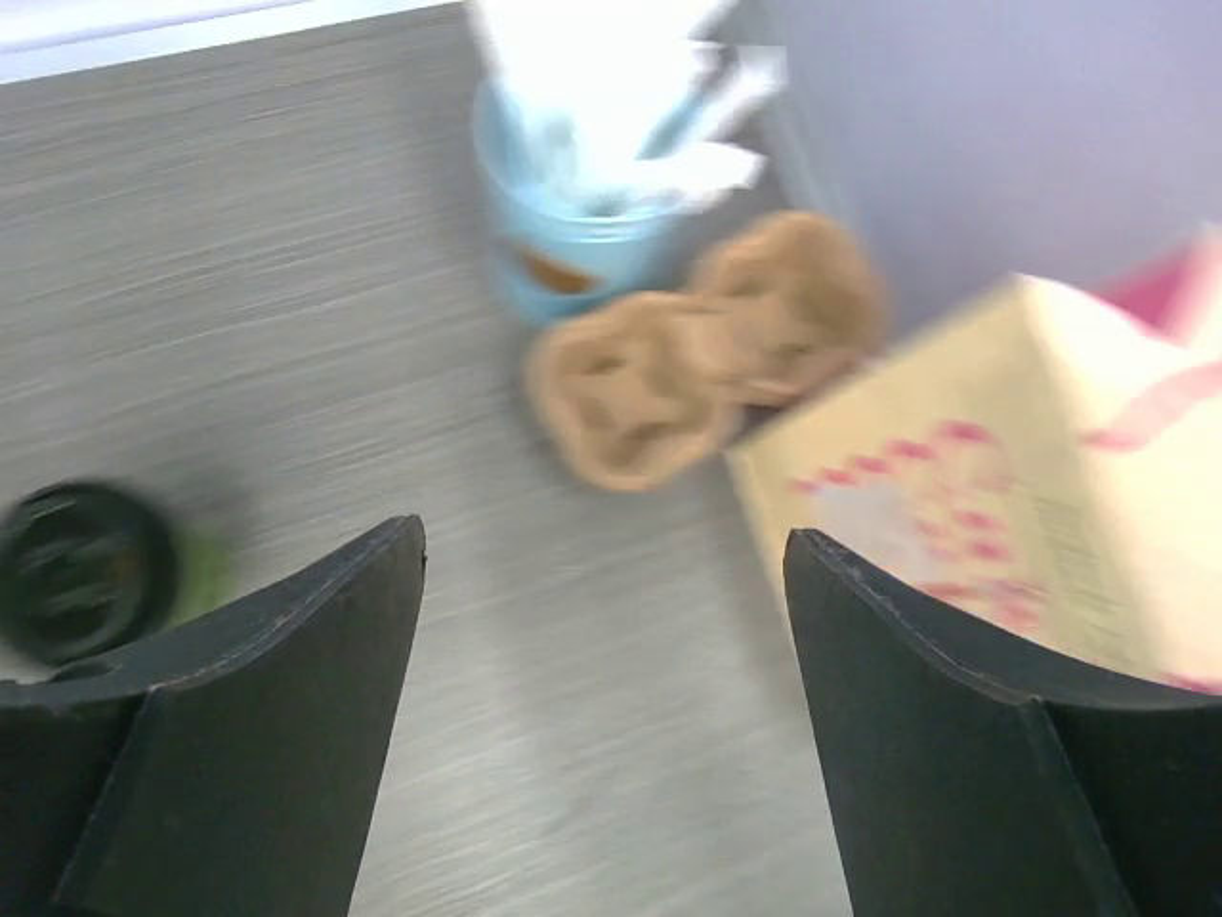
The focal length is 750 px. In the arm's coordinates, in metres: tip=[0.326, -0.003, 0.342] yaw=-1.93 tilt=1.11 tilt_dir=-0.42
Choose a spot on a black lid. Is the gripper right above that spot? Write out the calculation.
Black lid: pixel (86, 549)
Where the gripper would land: (543, 606)
Error right in the picture ≈ -0.206 m
Error up in the picture ≈ 0.018 m
Picture right, in the arm's axes = (cos(yaw), sin(yaw)) = (cos(-1.93), sin(-1.93)) = (-0.352, -0.936)
Picture up, in the arm's axes = (-sin(yaw), cos(yaw)) = (0.936, -0.352)
Move = error right × picture right + error up × picture up = -0.206 × (-0.352, -0.936) + 0.018 × (0.936, -0.352) = (0.089, 0.186) m
New position = tip + move = (0.326, -0.003) + (0.089, 0.186) = (0.415, 0.183) m
Distance to move = √(0.089² + 0.186²) = 0.206 m
Lined up (within 0.02 m)? 0.206 ≥ 0.02, so no
